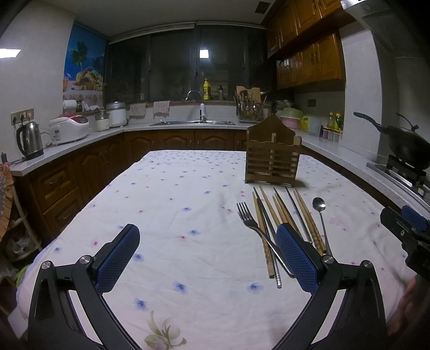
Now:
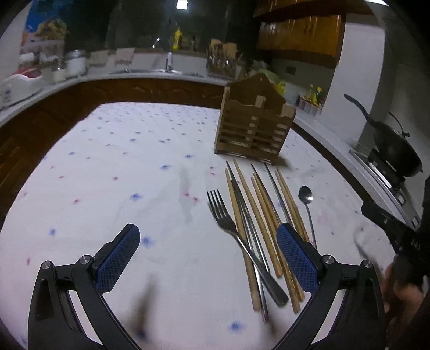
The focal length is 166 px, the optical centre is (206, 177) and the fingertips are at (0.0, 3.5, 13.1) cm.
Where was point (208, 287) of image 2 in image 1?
[235, 259]
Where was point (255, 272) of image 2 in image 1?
[272, 252]
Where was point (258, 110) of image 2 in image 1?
[272, 144]
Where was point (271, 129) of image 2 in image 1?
[288, 158]
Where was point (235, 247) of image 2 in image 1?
[257, 237]
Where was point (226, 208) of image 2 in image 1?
[251, 214]
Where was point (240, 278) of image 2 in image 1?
[259, 255]
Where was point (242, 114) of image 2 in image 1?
[261, 150]
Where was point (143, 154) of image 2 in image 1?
[190, 185]
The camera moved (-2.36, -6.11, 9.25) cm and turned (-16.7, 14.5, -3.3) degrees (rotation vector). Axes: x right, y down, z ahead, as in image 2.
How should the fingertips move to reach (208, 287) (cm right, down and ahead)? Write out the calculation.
Same point in image 1: (235, 259)
Lens distortion: too large to triangulate
Depth ≈ 14.0 cm
Right of the camera ≈ 0.1 cm
Down from the camera ≈ 11.0 cm
From the fingertips = (right, down, depth) − fingertips = (0.1, 11.0, 14.0) − (0.0, 3.5, 13.1) = (0.1, 7.5, 0.9) cm
Between the fingers? no
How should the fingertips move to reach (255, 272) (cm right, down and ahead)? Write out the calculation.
Same point in image 1: (272, 252)
Lens distortion: large, but it mostly cancels out here
Corrected for the turn = (272, 252) rotated by (16.7, -14.5, 3.3) degrees = (221, 198)
Disparity in y = 198 − 272 = -74 px
Pixels from centre = 198 − 177 = 21 px
Depth = (focal length × move down − pixels from centre × move ahead) / disparity = (166 × (-6.11) − 21 × 9.25) / (-74) = (-1014.26 − 194.25) / (-74) = -1208.51 / (-74) = 16.3 cm
Right of the camera ≈ 5.6 cm
Down from the camera ≈ 11.1 cm
From the fingertips = (right, down, depth) − fingertips = (5.6, 11.1, 16.3) − (0.0, 3.5, 13.1) = (5.6, 7.6, 3.2) cm
Between the fingers? no
